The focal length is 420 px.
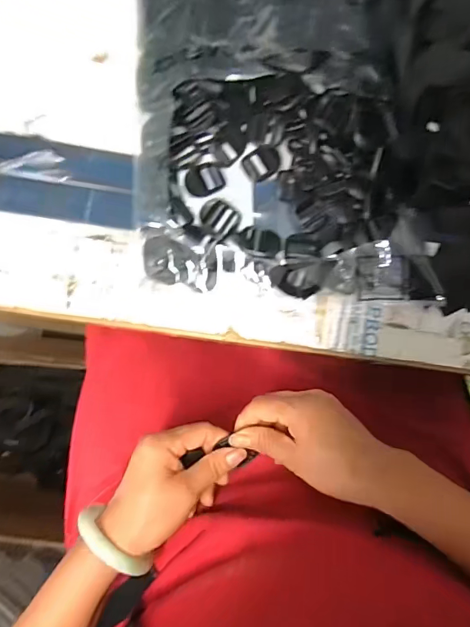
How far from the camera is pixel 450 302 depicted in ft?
1.31

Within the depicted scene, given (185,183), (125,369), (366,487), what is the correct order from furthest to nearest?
(125,369)
(185,183)
(366,487)

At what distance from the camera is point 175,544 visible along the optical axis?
0.35 m

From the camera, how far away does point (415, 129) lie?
0.36 m

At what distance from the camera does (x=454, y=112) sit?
354mm

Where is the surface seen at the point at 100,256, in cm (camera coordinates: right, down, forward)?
(-12.8, -5.4, 41.9)

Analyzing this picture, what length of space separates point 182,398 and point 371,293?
0.23 m

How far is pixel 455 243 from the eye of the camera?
0.40 m

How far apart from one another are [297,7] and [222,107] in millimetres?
113

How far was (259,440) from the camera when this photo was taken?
0.34 m

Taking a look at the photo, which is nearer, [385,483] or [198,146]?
[385,483]

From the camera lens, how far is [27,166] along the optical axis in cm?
43.0

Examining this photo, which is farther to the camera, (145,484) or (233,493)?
(233,493)

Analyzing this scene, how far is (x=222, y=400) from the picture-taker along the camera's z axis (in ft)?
1.57

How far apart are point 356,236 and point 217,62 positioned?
8.00 inches

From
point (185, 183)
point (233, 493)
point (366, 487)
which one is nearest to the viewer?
point (366, 487)

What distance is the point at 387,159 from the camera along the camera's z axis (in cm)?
39.0

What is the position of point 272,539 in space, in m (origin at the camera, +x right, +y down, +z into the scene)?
(0.030, 0.176, 0.321)

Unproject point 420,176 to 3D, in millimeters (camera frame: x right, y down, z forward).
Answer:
(166, -121, 371)

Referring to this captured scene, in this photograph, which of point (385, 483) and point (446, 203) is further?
point (446, 203)

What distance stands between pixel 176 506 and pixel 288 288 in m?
0.21

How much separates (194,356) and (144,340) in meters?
0.06

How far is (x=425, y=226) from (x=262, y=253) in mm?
156
